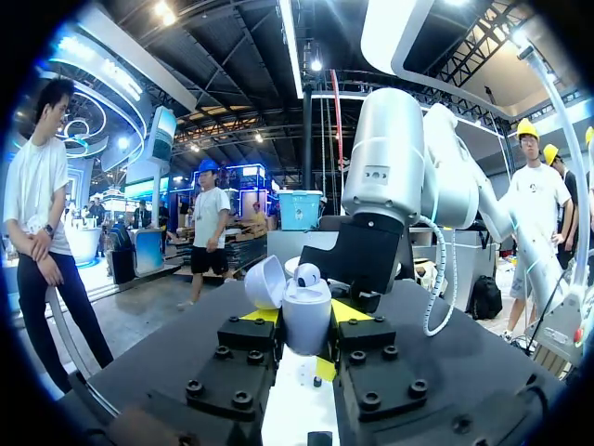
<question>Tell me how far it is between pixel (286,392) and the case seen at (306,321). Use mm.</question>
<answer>179</answer>
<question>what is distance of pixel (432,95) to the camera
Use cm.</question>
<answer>262.8</answer>
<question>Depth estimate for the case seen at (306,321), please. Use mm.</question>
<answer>89</answer>
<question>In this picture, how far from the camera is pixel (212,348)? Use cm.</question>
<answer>25.9</answer>
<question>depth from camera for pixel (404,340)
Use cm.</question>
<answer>28.0</answer>
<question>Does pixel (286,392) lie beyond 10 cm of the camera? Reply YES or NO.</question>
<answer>YES.</answer>
